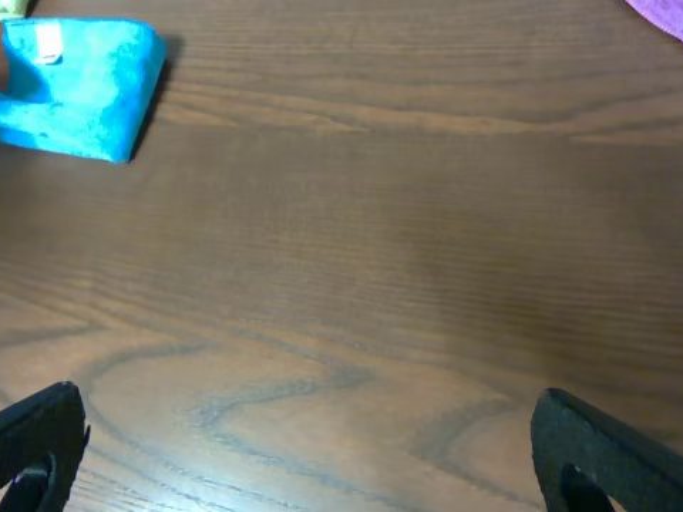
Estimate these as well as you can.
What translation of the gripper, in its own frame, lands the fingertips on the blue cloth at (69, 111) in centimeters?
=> left by 19.1, up by 2.2 and forward by 31.0
